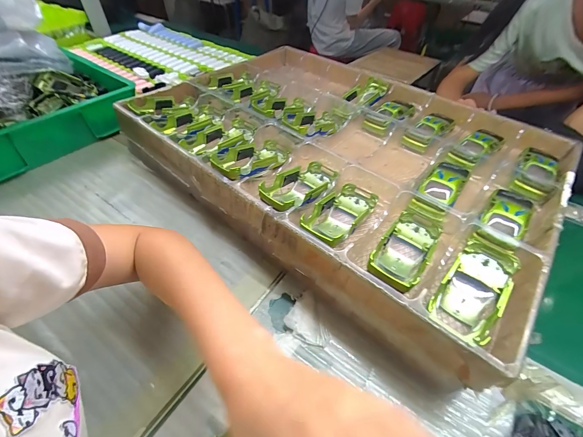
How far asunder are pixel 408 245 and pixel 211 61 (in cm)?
80.9

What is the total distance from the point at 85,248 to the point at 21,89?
1.839ft

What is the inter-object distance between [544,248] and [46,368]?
469mm

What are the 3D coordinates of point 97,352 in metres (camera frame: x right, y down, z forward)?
(-0.212, 0.146, 0.300)

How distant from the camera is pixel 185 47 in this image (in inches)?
34.70

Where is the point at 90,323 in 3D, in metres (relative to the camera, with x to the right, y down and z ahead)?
(-0.234, 0.122, 0.320)

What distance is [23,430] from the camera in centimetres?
16.7

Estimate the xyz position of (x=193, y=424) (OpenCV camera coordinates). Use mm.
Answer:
(-92, 194, 258)

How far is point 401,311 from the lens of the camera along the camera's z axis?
0.821 ft

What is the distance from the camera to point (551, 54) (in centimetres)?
63.6

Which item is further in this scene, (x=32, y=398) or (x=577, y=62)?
(x=577, y=62)

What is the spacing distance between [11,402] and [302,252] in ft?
0.790

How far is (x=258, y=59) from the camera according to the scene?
70.0cm

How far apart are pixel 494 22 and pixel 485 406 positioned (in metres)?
0.758

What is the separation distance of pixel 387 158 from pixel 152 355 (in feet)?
1.424

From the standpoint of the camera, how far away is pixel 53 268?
211 mm

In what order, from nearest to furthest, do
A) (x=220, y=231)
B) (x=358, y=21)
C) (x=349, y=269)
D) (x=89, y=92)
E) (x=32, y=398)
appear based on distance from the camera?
1. (x=32, y=398)
2. (x=349, y=269)
3. (x=220, y=231)
4. (x=89, y=92)
5. (x=358, y=21)

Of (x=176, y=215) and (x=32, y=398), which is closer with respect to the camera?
(x=32, y=398)

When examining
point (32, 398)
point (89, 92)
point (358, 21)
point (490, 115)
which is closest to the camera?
point (32, 398)

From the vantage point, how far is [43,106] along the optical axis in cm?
57.5

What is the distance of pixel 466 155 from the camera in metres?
0.433

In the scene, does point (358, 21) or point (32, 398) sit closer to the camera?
point (32, 398)

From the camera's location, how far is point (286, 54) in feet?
2.308
